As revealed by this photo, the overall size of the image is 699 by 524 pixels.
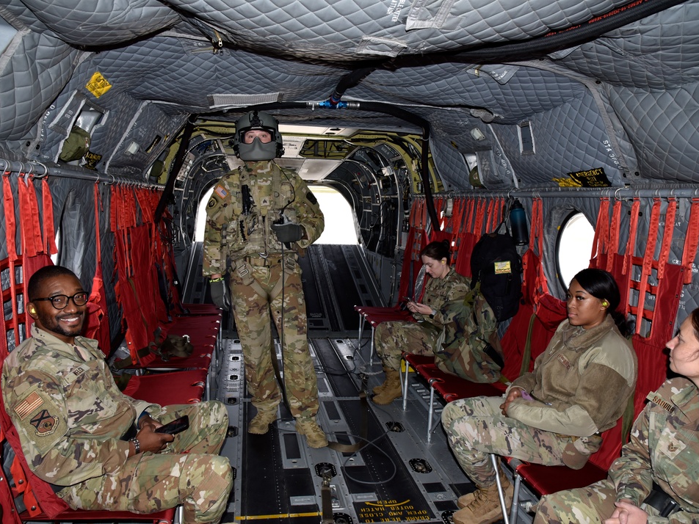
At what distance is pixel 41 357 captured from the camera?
2362 mm

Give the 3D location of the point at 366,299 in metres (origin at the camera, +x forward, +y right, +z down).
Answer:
(9.51, 0.31, 0.70)

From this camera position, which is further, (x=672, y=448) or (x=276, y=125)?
(x=276, y=125)

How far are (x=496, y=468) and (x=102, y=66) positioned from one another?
350 centimetres

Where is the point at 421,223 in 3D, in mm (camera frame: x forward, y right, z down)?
(7727, 1099, -592)

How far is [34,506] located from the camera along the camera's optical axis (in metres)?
2.46

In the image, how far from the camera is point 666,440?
2.31m

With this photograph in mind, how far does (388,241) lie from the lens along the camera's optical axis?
9.47 meters

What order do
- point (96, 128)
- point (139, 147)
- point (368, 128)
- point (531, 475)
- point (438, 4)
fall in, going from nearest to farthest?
point (438, 4) → point (531, 475) → point (96, 128) → point (139, 147) → point (368, 128)

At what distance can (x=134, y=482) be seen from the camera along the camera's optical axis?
245 centimetres

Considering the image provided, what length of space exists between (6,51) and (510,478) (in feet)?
13.9

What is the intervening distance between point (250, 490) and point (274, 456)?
496 millimetres

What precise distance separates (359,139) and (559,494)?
245 inches

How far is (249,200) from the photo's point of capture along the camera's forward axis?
4239 mm

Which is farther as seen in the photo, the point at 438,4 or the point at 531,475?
the point at 531,475

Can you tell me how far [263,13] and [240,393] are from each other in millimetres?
4331

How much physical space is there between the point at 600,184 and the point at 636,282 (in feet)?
2.64

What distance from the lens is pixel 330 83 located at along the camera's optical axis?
4.12 metres

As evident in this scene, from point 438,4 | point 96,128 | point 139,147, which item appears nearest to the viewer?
point 438,4

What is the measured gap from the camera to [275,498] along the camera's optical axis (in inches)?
142

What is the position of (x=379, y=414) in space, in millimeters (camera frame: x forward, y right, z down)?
(5122, 310, 1549)

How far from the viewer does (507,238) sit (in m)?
4.74

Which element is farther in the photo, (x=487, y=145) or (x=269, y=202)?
(x=487, y=145)
